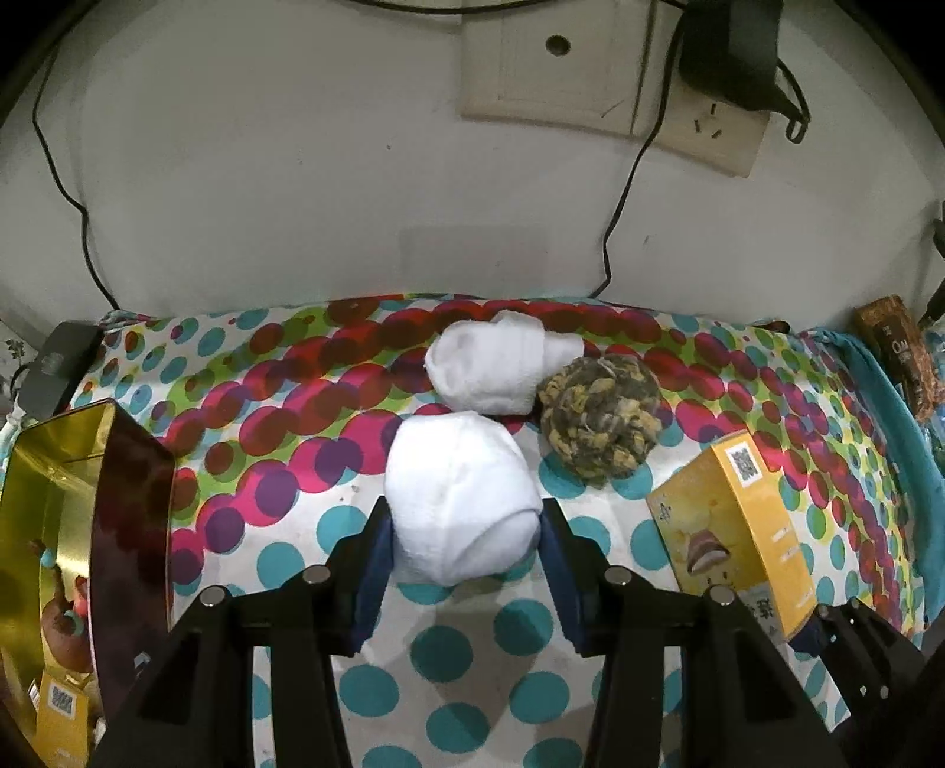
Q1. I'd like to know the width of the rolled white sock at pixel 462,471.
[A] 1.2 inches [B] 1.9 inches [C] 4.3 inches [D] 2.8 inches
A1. B

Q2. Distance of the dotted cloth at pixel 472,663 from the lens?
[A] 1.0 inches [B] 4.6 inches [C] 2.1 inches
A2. B

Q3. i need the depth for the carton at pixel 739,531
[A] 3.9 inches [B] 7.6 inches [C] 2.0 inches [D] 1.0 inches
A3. A

